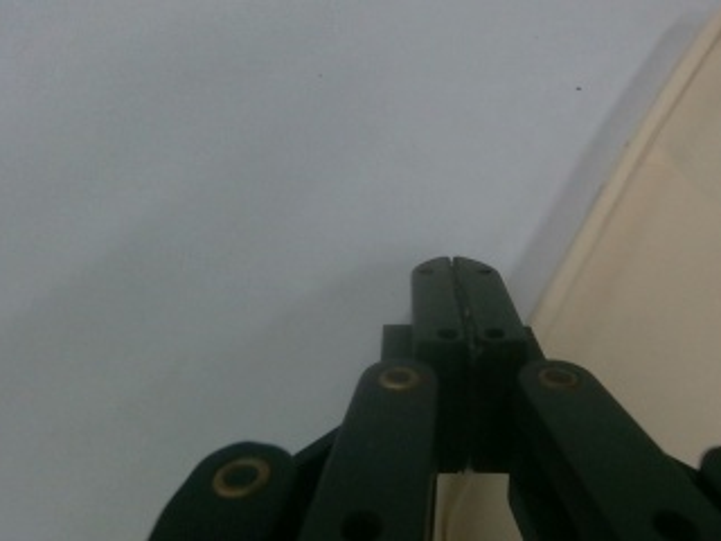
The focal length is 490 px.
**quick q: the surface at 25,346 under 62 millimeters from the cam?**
Nope.

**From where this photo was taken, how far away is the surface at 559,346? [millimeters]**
Approximately 95 millimeters.

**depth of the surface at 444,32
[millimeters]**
Approximately 137 millimeters.

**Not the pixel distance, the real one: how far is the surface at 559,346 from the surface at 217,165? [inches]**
Approximately 3.6 inches.

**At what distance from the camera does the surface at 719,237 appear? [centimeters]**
Approximately 11.9 centimeters.

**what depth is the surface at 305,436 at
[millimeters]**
Approximately 106 millimeters.

